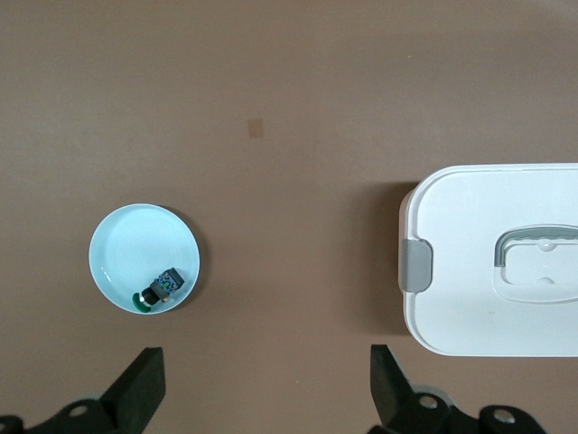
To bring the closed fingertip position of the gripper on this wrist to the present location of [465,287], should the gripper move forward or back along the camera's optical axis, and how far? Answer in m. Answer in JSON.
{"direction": "forward", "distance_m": 0.259}

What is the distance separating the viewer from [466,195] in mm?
413

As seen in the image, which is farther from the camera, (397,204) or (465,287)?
(397,204)

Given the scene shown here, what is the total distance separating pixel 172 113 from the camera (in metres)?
0.564

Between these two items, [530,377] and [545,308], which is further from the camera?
[530,377]

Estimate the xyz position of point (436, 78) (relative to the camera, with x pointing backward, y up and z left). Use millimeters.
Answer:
(-544, 223, -227)

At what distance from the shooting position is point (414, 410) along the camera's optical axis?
0.330 feet

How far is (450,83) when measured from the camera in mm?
544

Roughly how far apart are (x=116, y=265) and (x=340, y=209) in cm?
38.7

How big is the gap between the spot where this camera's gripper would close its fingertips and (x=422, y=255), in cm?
30.5

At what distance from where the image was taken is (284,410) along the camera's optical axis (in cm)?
61.0

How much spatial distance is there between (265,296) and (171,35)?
0.447 meters

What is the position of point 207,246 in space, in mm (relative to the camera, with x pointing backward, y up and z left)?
(-585, -43, 141)

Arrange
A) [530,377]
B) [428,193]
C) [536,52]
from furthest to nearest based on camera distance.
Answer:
[530,377]
[536,52]
[428,193]

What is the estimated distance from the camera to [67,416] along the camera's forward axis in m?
0.100

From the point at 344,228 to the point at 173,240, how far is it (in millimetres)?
284

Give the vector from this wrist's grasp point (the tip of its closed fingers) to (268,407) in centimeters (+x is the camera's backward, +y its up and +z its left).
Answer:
(-44.6, -26.5, 3.0)

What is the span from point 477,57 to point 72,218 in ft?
2.317

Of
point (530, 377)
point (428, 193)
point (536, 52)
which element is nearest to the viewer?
point (428, 193)

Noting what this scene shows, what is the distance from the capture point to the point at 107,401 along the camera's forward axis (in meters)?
0.113

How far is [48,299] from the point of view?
60.5 centimetres

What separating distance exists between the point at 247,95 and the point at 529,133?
45.0 cm

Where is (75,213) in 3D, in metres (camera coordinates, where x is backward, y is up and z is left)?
(-0.587, 0.012, 0.366)

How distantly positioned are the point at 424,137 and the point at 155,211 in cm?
45.2

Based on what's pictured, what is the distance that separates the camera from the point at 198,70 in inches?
21.86

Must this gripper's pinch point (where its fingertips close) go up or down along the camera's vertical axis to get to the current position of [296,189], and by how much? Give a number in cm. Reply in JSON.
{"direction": "up", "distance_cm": 11.3}

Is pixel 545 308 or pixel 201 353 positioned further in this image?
pixel 201 353
